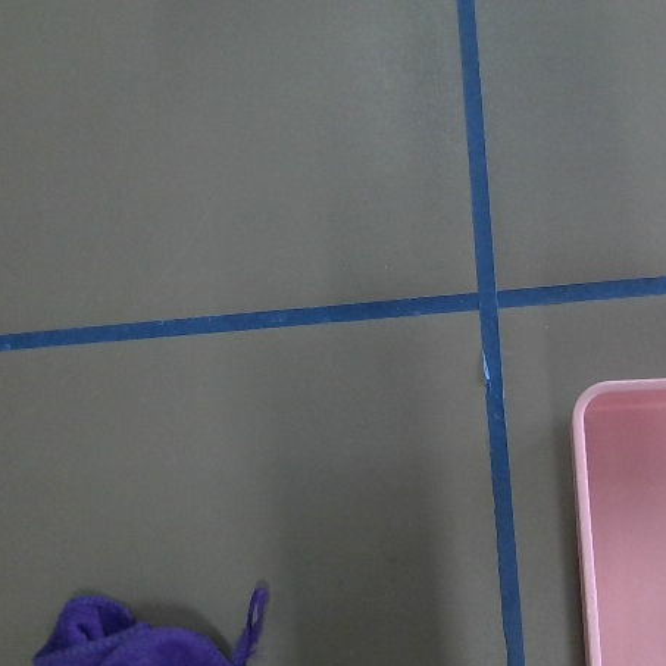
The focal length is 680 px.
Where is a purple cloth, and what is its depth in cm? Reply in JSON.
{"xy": [102, 657], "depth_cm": 36.1}
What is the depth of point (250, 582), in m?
0.383
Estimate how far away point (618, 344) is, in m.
0.371
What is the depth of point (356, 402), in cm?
38.4
